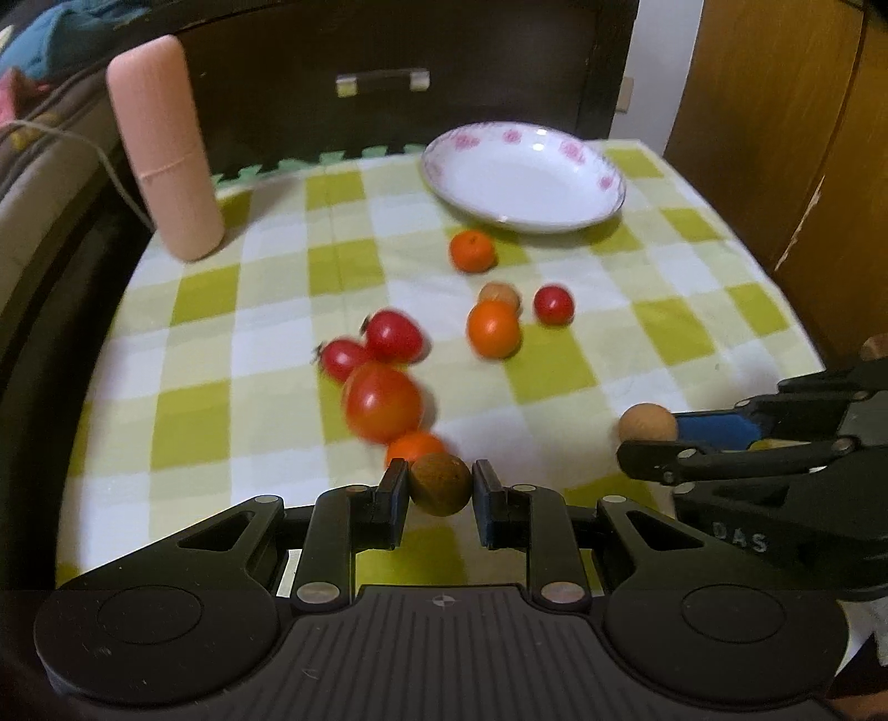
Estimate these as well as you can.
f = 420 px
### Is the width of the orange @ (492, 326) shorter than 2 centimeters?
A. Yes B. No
B.

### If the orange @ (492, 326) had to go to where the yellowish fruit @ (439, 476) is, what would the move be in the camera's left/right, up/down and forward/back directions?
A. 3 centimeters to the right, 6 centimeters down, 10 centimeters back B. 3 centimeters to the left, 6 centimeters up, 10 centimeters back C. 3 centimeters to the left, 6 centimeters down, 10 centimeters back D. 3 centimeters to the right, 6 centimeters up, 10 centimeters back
C.

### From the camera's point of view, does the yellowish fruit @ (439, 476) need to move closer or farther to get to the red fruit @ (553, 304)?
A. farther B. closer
A.

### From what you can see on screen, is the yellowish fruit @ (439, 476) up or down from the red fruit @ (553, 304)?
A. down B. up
A.

